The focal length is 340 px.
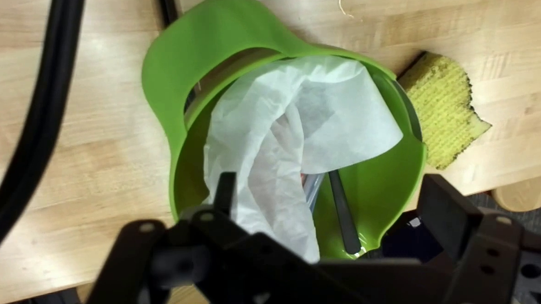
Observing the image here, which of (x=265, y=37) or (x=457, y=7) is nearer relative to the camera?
(x=265, y=37)

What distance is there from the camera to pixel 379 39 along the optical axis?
0.964 feet

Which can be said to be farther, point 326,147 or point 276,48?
point 326,147

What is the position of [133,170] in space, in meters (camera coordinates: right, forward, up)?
(-0.117, 0.290, -0.016)

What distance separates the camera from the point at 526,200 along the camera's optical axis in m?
0.998

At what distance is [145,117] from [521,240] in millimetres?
250

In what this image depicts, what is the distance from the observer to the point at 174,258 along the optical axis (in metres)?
0.111

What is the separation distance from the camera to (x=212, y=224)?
0.365 ft

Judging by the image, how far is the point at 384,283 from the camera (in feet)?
0.291

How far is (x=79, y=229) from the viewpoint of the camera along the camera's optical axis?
305 millimetres

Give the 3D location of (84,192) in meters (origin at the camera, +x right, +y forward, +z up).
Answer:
(-0.159, 0.288, -0.034)

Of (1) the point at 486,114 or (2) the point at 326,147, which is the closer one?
(2) the point at 326,147

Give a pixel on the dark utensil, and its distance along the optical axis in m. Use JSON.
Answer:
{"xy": [344, 215], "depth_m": 0.291}

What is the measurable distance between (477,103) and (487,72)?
0.033 metres

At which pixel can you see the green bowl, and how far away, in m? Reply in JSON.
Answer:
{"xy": [222, 26], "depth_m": 0.180}

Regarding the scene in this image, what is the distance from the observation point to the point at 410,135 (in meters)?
0.244

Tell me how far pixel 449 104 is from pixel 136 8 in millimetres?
275

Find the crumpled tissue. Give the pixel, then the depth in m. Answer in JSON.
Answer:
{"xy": [258, 147], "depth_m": 0.226}

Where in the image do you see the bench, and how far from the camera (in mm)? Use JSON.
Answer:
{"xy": [102, 170], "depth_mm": 283}

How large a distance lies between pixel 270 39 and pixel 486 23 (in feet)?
0.802

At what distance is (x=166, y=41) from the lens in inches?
7.19
